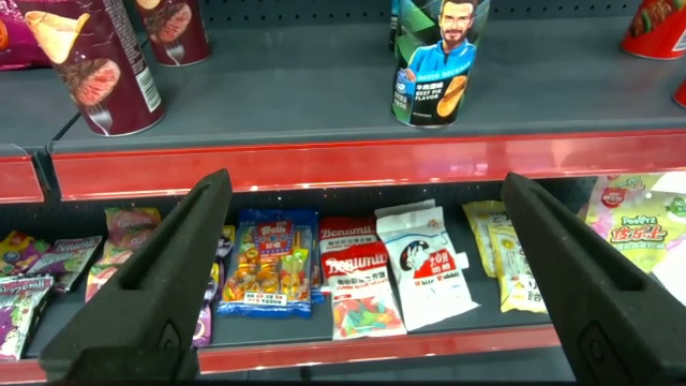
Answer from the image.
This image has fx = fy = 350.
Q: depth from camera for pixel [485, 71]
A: About 40.2 cm.
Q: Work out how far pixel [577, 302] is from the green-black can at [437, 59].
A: Around 22.7 cm.
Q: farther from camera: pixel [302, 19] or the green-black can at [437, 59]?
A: Pixel [302, 19] sits farther back.
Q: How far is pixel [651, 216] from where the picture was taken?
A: Its depth is about 58.0 cm.
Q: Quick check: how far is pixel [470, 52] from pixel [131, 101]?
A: It's about 27.9 cm.
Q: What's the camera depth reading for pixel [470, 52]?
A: Around 27.4 cm.
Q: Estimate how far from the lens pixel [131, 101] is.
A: About 29.8 cm from the camera.
